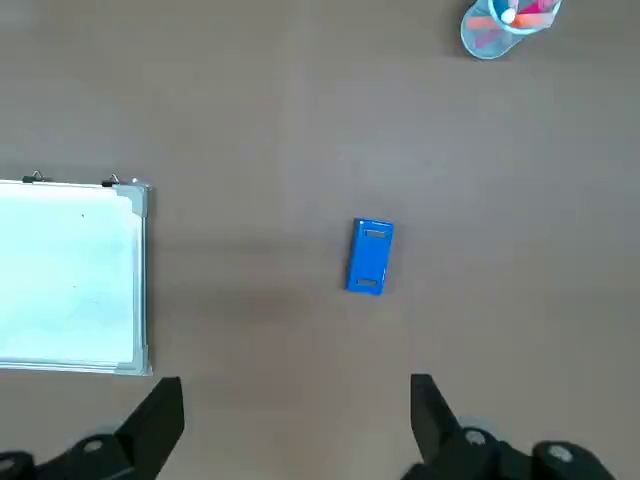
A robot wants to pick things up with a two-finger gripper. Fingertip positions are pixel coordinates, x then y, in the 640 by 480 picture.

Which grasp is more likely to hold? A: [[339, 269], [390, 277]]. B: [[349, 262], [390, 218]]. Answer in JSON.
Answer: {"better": "A", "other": "finger_hits_object"}

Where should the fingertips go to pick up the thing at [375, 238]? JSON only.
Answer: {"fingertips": [[343, 251], [392, 258]]}

